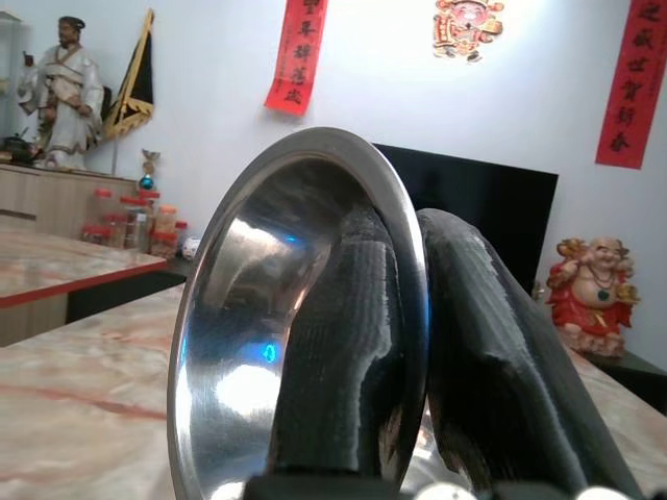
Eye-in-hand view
<question>which is deeper pixel x=453, y=269 or the bowl seen at x=250, y=354</question>
<answer>Between pixel x=453, y=269 and the bowl seen at x=250, y=354, the object deeper in the scene is the bowl seen at x=250, y=354.</answer>
<question>Looking at this photo, what's the depth of pixel x=282, y=232?</question>
<answer>The distance between the lens and pixel x=282, y=232 is 0.157 m.</answer>
<question>If you stretched a string from pixel x=113, y=272 straight to the bowl seen at x=250, y=354, how long would it be?</question>
<answer>Pixel x=113, y=272 and the bowl seen at x=250, y=354 are 0.941 m apart.</answer>
<question>Which one is farther, camera-wise: pixel x=216, y=360 or pixel x=141, y=393?</question>
<answer>Of pixel x=216, y=360 and pixel x=141, y=393, the one with the larger depth is pixel x=141, y=393.</answer>
<question>Pixel x=113, y=330 is how far from the camera?</question>
<answer>Looking through the camera, pixel x=113, y=330 is about 0.548 m away.</answer>
<question>Depth comparison between pixel x=375, y=219 and pixel x=113, y=272: which is farther?</question>
<answer>Between pixel x=375, y=219 and pixel x=113, y=272, the object deeper in the scene is pixel x=113, y=272.</answer>
<question>Please compute the straight-line distance between pixel x=453, y=269 and pixel x=282, y=232.</question>
<answer>The estimated distance from pixel x=282, y=232 to pixel x=453, y=269 is 0.098 m.</answer>
